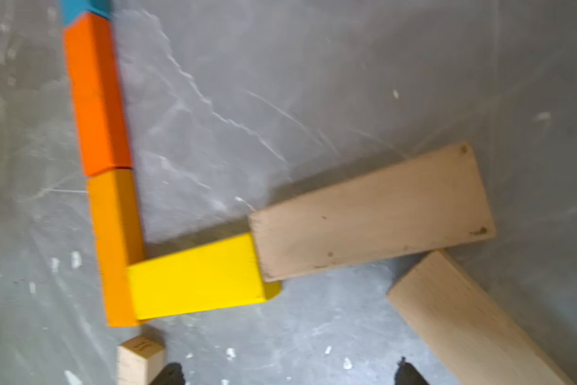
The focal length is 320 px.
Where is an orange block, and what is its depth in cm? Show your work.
Position in the image: (88, 50)
Edges: (83, 13), (108, 169)
Span in the image = sqrt((108 - 83)^2 + (169 - 13)^2) = 158 px
Actual span ≈ 8.9 cm
Depth = focal length * actual span / span in the image = 320 * 8.9 / 158 = 18.0 cm
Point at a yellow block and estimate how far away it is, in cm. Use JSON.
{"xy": [207, 277], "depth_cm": 15.5}
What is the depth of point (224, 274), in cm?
15.1
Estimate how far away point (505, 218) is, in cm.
11.1
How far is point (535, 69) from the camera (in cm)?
10.6
